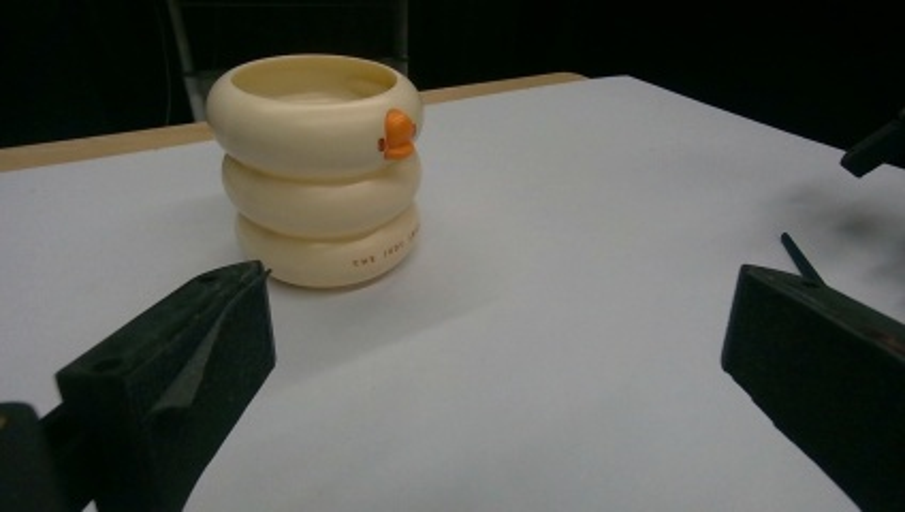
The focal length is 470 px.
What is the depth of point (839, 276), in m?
0.30
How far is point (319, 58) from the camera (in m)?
0.26
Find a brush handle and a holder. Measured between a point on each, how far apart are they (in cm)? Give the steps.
Brush handle: at (801, 257), depth ≈ 30.8 cm
Holder: at (319, 173), depth ≈ 20.6 cm
Gap in the image plane ≈ 29.5 cm
Depth gap = 30.8 − 20.6 = 10.2 cm
Straight-line distance = √(gap in the image plane² + depth gap²) = √(29.5² + 10.2²) = 31.2 cm
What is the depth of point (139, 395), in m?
0.06
